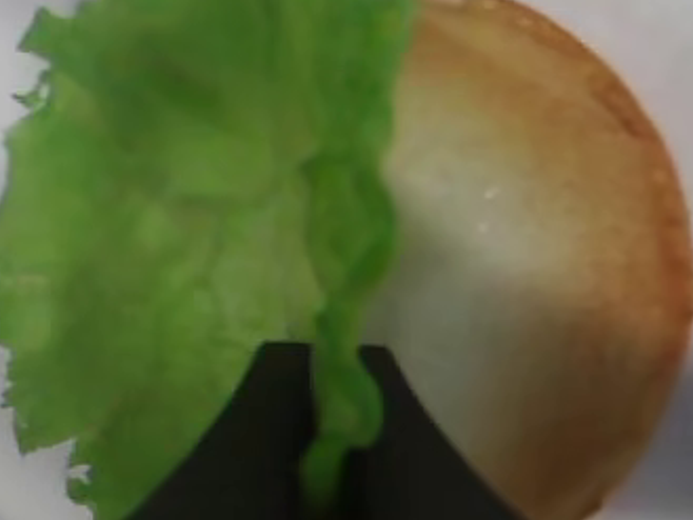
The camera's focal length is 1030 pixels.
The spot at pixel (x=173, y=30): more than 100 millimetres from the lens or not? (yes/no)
Yes.
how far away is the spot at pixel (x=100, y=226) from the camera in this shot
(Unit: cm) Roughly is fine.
15 centimetres.
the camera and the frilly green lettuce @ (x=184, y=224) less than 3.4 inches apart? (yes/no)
No.
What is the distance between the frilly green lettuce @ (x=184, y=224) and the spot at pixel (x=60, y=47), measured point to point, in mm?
38 millimetres.
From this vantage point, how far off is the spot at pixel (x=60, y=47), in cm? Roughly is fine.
16 centimetres.
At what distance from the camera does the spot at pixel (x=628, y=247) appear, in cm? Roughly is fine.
13 centimetres.
